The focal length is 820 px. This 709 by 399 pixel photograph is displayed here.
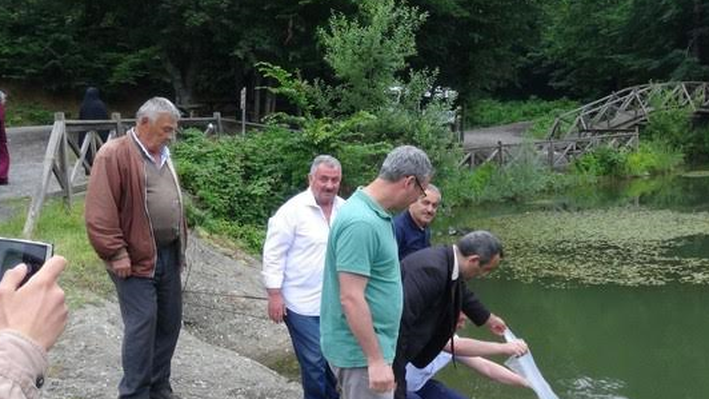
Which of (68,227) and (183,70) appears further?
(183,70)

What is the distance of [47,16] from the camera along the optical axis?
980 inches

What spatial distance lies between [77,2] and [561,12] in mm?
25221

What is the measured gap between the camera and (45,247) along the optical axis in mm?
1723

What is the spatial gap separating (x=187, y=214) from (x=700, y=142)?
21122 mm

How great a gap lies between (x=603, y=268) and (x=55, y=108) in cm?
1921

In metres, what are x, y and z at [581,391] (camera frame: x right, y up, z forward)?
(1.92, -1.62, 6.86)

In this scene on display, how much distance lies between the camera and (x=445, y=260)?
3929 millimetres

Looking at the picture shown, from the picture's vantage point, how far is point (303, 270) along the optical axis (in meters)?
4.73

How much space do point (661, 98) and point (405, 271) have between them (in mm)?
22912

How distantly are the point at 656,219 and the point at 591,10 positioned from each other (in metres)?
23.8

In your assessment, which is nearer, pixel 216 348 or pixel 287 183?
pixel 216 348

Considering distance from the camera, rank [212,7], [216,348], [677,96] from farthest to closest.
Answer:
1. [677,96]
2. [212,7]
3. [216,348]

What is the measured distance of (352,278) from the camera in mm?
3300

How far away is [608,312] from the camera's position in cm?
919

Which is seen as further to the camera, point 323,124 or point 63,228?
point 323,124

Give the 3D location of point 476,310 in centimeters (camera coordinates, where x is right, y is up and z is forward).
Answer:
(66, -59, 439)

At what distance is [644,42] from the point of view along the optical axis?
33264 mm

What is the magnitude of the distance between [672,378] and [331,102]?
8166mm

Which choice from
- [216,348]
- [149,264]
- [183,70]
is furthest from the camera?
[183,70]

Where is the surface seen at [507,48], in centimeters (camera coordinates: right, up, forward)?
(415, 409, 2240)

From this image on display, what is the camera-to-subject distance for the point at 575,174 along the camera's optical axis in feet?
69.5

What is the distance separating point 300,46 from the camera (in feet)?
60.6
